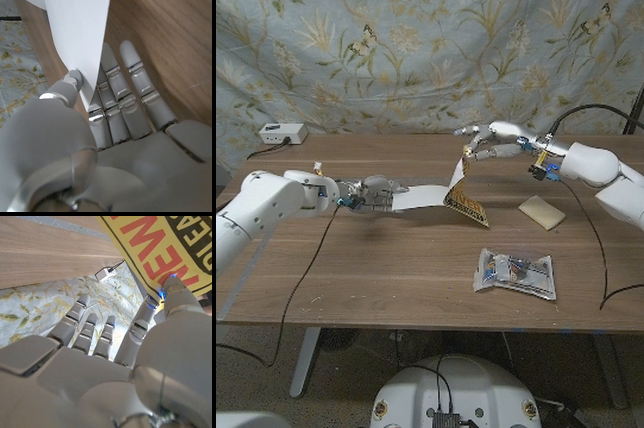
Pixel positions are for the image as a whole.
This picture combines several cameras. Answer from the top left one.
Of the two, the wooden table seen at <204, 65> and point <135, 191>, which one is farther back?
That's the wooden table seen at <204, 65>.
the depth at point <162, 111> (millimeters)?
Estimated at 103 mm.
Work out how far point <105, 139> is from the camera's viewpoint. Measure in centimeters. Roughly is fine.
I'd say 11 cm.
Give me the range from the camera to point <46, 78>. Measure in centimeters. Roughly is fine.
It's about 59 cm away.
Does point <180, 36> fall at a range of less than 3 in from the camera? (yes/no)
no
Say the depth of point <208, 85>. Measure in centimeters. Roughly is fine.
I'd say 12 cm.
